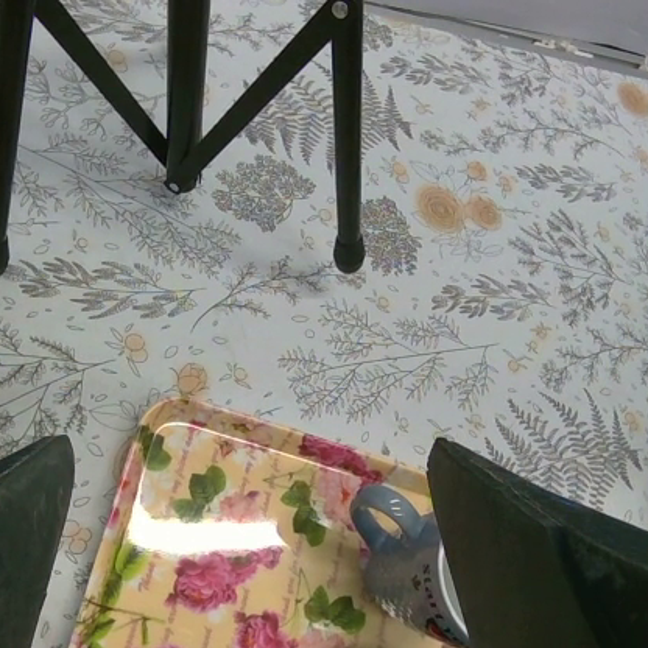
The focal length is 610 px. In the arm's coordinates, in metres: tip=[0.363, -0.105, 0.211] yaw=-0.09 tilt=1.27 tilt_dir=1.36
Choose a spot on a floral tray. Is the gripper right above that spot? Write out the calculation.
Floral tray: at (229, 623)
Where the gripper would land: (133, 537)
Gap right in the image ≈ 0.052 m
Gap up in the image ≈ -0.041 m
Image right, in the arm's axes = (cos(yaw), sin(yaw)) = (cos(-0.09), sin(-0.09)) = (0.996, -0.090)
Image up, in the arm's axes = (-sin(yaw), cos(yaw)) = (0.090, 0.996)
Move = gap right × image right + gap up × image up = 0.052 × (0.996, -0.090) + (-0.041) × (0.090, 0.996) = (0.048, -0.046) m
New position = tip + move = (0.363, -0.105) + (0.048, -0.046) = (0.411, -0.151) m
Length of the move = √(0.048² + (-0.046)²) = 0.066 m
Lined up (within 0.02 m)? 0.066 ≥ 0.02, so no
